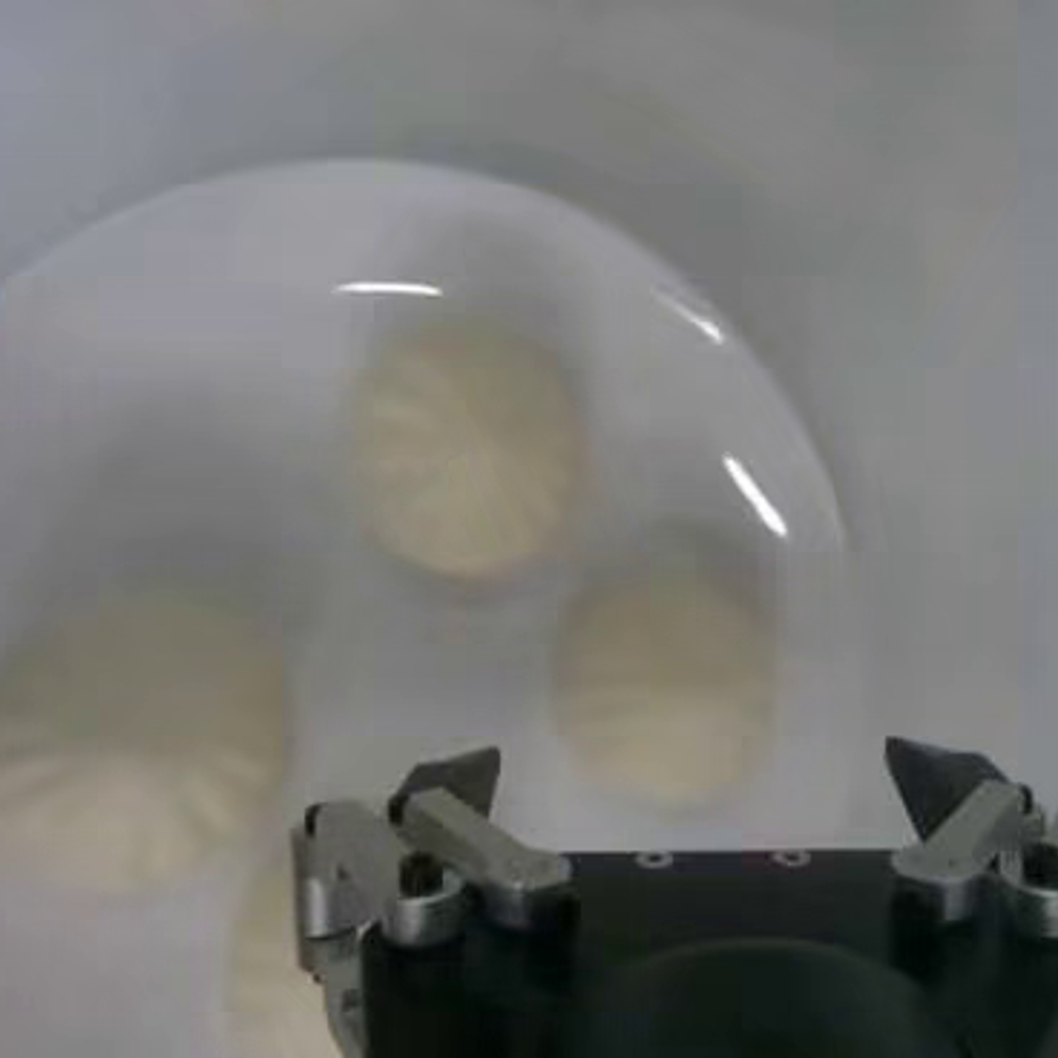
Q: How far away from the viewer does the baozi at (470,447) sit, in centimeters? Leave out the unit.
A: 31.6
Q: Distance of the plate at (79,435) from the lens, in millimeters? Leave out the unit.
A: 268
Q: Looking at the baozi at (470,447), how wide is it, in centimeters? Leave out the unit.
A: 7.4
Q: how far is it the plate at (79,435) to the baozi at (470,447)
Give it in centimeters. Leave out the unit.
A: 11.3
